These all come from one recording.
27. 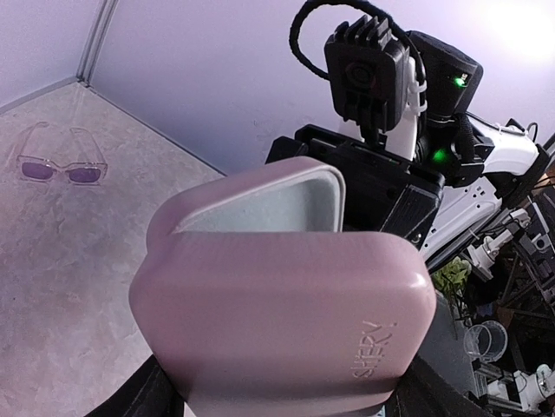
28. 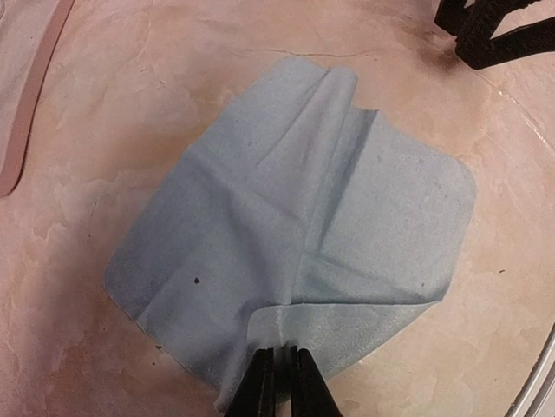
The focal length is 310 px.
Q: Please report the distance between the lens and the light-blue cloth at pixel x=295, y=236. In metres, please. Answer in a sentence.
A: Seen from the camera, the light-blue cloth at pixel x=295, y=236 lies at a depth of 0.110m.
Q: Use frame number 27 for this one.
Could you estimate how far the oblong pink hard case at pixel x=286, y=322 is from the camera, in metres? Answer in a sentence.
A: The oblong pink hard case at pixel x=286, y=322 lies at roughly 0.057m from the camera.
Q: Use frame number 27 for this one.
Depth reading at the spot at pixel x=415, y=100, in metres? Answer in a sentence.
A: The estimated depth of the spot at pixel x=415, y=100 from the camera is 0.144m.
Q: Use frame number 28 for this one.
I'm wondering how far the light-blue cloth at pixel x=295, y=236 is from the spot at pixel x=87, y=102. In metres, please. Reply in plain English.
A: Straight-line distance, the spot at pixel x=87, y=102 to the light-blue cloth at pixel x=295, y=236: 0.121m.
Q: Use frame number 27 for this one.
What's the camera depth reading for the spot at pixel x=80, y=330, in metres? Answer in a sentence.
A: The distance from the camera to the spot at pixel x=80, y=330 comes out to 0.274m.
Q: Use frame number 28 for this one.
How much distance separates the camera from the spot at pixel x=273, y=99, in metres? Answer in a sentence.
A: As far as I can tell, the spot at pixel x=273, y=99 is 0.124m from the camera.
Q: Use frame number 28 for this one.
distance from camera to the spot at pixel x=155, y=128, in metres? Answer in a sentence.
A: The distance from the camera to the spot at pixel x=155, y=128 comes out to 0.123m.
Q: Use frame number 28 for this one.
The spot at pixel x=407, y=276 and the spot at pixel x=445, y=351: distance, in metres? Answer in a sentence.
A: From the spot at pixel x=407, y=276 to the spot at pixel x=445, y=351 it is 0.037m.
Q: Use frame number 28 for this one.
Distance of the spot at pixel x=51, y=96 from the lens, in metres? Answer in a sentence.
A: The spot at pixel x=51, y=96 appears at a camera distance of 0.129m.
